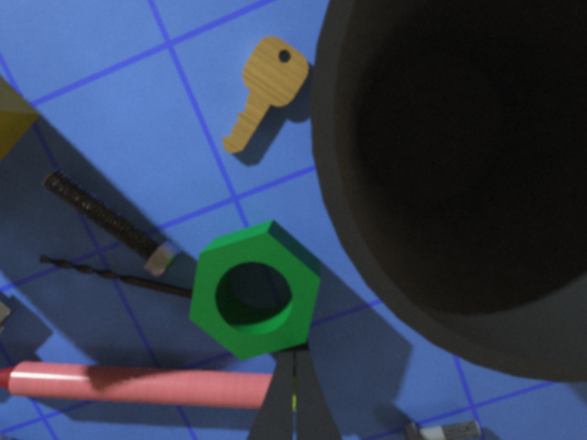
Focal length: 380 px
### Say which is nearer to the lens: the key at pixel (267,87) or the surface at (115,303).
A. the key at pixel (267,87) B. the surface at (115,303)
A

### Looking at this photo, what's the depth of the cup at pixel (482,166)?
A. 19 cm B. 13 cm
B

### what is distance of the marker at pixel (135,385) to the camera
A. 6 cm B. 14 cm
B

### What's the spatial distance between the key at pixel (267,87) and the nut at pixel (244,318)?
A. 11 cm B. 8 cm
B

